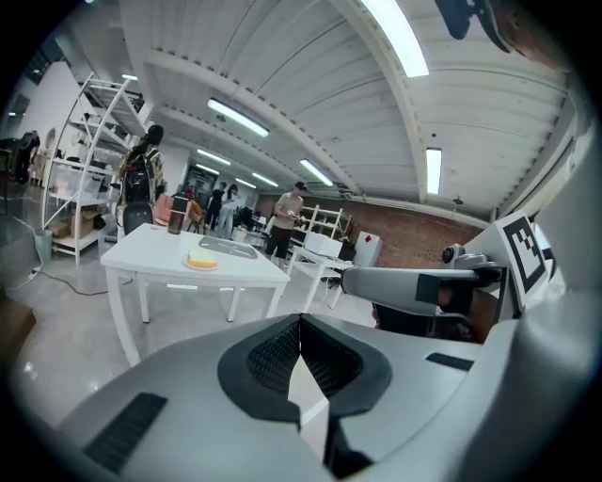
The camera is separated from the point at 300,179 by 17 ft.
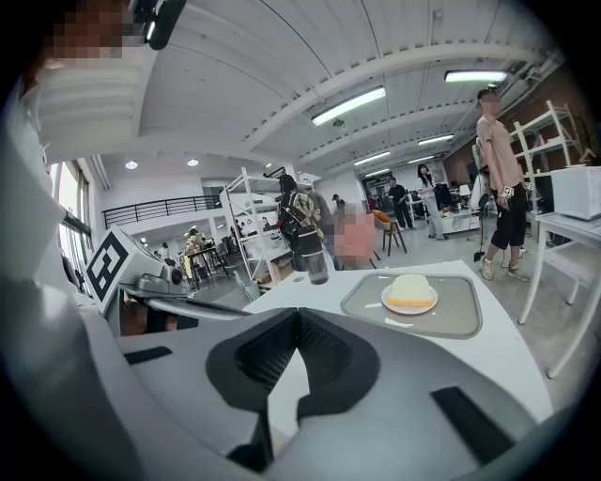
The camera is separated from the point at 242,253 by 8 ft.
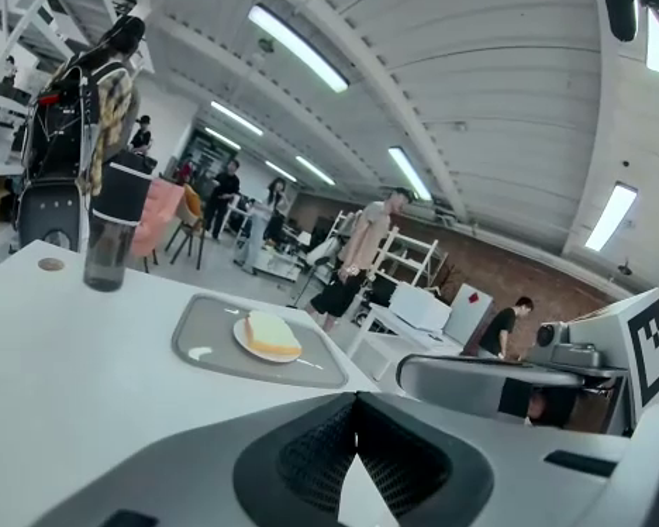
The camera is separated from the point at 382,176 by 15 ft.
